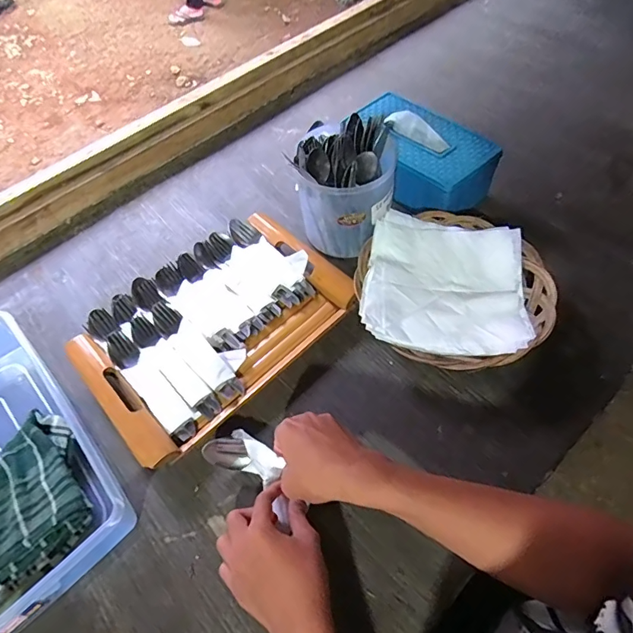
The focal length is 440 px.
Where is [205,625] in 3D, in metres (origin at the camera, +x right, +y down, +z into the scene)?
(-0.109, 0.302, 0.434)

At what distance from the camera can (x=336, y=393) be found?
551mm

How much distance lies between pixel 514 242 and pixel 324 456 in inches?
15.77

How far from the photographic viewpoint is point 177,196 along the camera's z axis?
0.790m

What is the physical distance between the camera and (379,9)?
99.0 cm

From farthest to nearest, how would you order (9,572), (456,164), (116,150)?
(116,150) > (456,164) > (9,572)

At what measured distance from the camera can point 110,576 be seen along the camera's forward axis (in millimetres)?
464

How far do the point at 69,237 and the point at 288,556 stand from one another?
25.41 inches

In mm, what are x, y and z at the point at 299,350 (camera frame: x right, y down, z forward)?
(-22, 44, 584)

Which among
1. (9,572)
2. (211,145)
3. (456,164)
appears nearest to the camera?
(9,572)

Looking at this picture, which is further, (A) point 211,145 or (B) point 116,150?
(A) point 211,145

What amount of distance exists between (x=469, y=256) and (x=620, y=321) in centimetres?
20.7

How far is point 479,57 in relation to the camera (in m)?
0.959

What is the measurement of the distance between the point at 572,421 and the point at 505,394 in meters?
0.076

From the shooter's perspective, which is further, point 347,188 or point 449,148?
point 449,148

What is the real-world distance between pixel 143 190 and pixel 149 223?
0.086 meters

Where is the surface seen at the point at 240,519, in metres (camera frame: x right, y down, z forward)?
(-0.077, 0.206, 0.450)

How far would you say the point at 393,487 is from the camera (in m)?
0.377

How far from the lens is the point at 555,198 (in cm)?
70.6

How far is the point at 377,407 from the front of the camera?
53.6cm

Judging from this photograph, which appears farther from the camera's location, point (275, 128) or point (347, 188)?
point (275, 128)

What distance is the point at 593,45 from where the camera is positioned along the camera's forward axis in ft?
3.211

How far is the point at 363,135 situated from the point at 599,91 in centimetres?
51.2
